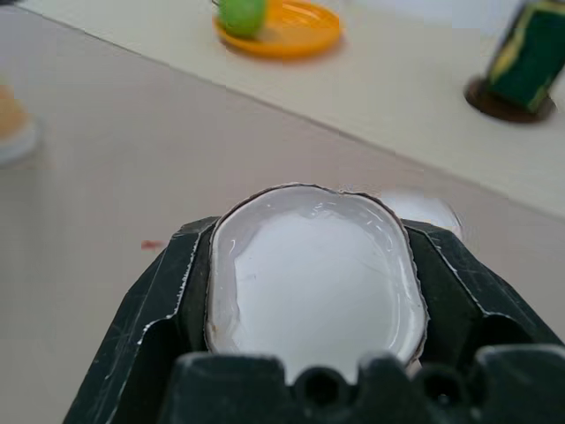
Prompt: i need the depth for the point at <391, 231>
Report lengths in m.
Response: roughly 0.084 m

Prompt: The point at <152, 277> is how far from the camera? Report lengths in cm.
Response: roughly 6.6 cm

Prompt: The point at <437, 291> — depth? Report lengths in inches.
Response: roughly 2.7 in

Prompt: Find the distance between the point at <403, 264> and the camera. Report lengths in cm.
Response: roughly 7.9 cm

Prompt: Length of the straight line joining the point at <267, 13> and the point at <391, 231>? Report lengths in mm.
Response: roughly 536 mm

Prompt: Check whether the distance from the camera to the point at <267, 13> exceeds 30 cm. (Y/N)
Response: Y

